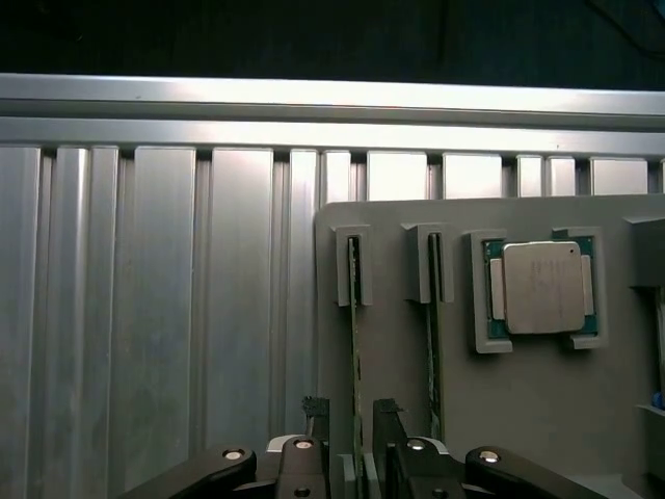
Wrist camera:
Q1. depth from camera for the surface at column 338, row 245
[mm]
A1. About 182 millimetres from the camera.

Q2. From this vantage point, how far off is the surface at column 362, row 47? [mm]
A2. That's 1103 millimetres.

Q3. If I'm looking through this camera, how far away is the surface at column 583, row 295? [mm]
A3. Its depth is about 191 millimetres.

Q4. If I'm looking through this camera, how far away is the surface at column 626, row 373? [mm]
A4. Its depth is about 203 millimetres.

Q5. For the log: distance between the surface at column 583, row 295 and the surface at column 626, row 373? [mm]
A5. That's roughly 52 millimetres.

